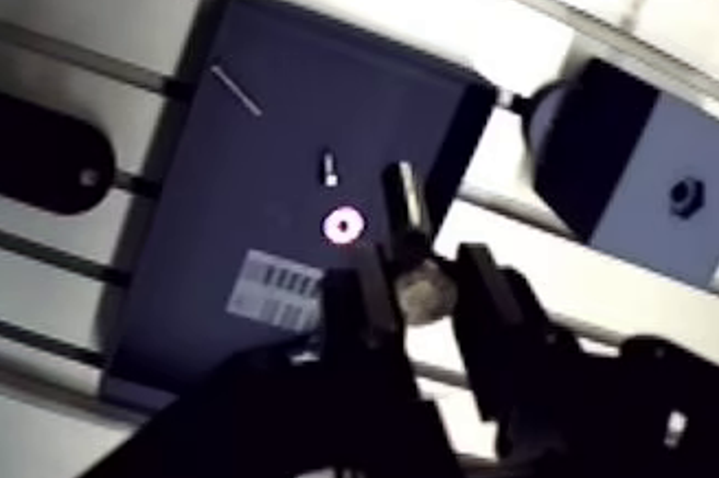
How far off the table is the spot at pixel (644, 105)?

Its height is 6.3 centimeters.

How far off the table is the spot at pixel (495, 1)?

Its height is 0.0 centimeters.

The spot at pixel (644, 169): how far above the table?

It's 7.0 centimeters up.

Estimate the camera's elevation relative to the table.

It's 37.4 centimeters up.

